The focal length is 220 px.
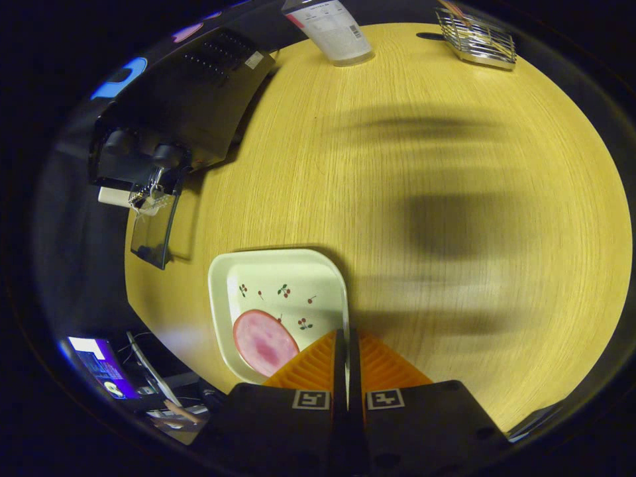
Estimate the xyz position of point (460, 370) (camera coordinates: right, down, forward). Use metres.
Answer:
(0.096, 0.108, 0.100)

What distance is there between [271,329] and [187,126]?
0.814 feet

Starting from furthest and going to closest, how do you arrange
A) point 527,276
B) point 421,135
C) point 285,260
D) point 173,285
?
point 173,285
point 285,260
point 421,135
point 527,276

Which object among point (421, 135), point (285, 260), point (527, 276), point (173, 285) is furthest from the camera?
point (173, 285)

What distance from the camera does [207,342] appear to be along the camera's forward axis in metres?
0.264

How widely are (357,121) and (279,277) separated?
0.542ft

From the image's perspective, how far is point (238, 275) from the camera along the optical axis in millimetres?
207

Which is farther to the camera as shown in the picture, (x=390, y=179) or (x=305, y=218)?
(x=305, y=218)

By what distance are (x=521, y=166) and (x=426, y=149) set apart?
0.237 ft

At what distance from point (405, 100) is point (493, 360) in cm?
24.2

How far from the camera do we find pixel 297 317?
0.168 metres

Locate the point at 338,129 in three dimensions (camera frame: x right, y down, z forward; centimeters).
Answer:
(1.5, -10.9, 16.6)

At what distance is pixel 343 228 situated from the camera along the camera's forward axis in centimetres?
15.7

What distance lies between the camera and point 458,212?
11.4 centimetres

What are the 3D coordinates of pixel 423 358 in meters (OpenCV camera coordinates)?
(0.071, 0.097, 0.117)

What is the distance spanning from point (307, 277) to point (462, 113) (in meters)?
0.194

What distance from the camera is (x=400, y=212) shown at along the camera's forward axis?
0.444 feet

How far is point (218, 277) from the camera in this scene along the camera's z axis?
0.686 feet

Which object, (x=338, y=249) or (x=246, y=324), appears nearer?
(x=338, y=249)

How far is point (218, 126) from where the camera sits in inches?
8.01

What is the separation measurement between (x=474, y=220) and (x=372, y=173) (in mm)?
81

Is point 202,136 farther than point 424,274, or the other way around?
point 202,136

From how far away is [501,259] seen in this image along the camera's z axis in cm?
9.7
